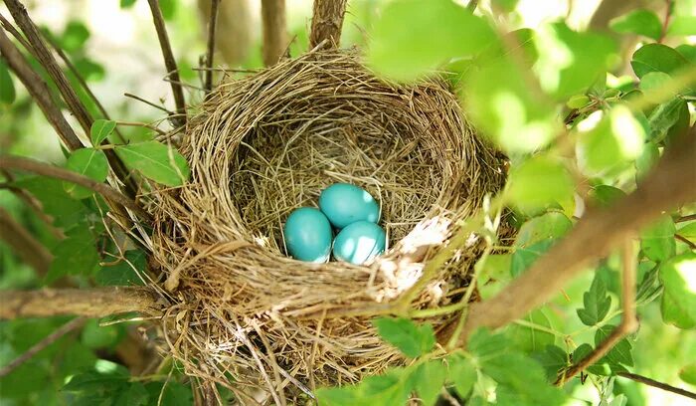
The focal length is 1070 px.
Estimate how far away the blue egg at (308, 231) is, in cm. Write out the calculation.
Edges: (308, 206), (308, 261)
Real size ≈ 2.5 cm
Size in the image = 261 - 206 = 55 px
Depth = focal length · real size / size in the image = 1070 · 2.5 / 55 = 48.6 cm
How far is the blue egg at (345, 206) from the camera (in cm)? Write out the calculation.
Edges: (318, 206), (379, 206)
Real size ≈ 2.9 cm
Size in the image = 379 - 318 = 61 px
Depth = focal length · real size / size in the image = 1070 · 2.9 / 61 = 50.9 cm
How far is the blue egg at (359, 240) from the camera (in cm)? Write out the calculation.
Edges: (332, 243), (385, 243)
Real size ≈ 2.4 cm
Size in the image = 385 - 332 = 53 px
Depth = focal length · real size / size in the image = 1070 · 2.4 / 53 = 48.5 cm
